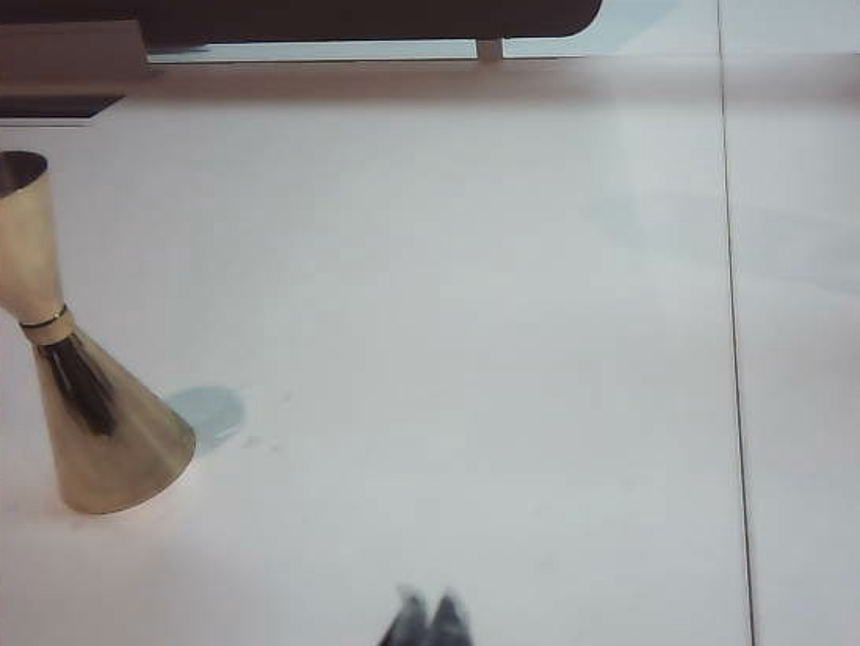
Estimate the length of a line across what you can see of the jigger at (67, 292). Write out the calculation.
Real size ~ 13.1 cm
Opposite edges: (18, 151), (140, 502)
Size in the image = sqrt((140 - 18)**2 + (502 - 151)**2) = 372 px
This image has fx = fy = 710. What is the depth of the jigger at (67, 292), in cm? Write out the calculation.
Distance from the camera = focal length * real size / size in the image = 710 * 13.1 / 372 = 25.0 cm
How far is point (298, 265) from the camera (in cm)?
40.1
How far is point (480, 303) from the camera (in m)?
0.36
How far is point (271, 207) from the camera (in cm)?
46.1
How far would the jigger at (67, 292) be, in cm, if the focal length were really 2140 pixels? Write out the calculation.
Distance from the camera = focal length * real size / size in the image = 2140 * 13.1 / 372 = 75.4 cm
